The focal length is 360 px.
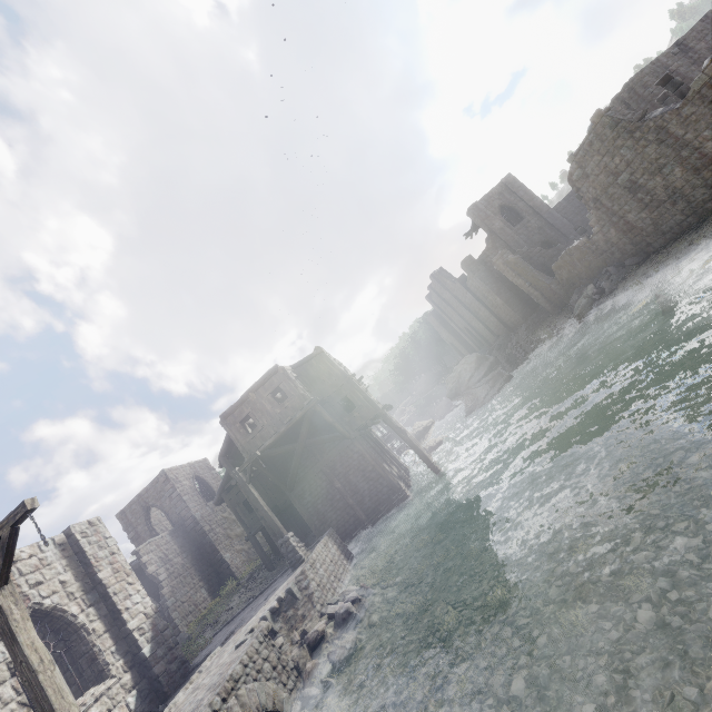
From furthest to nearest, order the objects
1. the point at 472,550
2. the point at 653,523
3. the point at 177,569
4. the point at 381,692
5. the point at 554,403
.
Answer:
1. the point at 177,569
2. the point at 554,403
3. the point at 472,550
4. the point at 381,692
5. the point at 653,523

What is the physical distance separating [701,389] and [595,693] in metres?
6.82

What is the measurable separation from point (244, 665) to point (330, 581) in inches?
226

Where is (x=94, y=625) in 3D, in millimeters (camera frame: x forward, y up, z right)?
(11555, -8756, -8504)

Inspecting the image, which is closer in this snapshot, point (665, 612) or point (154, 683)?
point (665, 612)

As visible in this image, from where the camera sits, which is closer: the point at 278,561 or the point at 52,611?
the point at 52,611

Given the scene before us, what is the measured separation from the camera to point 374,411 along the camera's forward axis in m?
21.4

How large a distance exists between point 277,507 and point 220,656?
12.7 metres

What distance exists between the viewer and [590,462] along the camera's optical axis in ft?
28.2

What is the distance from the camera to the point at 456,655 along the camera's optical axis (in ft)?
19.8

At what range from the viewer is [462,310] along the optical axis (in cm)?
4947

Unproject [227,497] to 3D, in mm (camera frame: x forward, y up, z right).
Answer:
(23969, -9550, -8651)

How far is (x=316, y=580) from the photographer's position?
40.4ft

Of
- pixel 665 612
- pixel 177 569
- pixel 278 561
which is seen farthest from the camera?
pixel 177 569

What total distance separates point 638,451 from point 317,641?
907cm

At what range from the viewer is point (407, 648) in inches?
283

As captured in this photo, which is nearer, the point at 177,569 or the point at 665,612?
the point at 665,612

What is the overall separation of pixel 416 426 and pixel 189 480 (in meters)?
21.5

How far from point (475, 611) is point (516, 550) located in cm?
156

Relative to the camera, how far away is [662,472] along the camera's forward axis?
630 centimetres

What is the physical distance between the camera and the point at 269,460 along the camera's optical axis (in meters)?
21.5

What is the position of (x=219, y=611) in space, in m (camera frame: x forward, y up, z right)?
(19.33, -13.86, -7.40)

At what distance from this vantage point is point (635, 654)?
13.2 ft
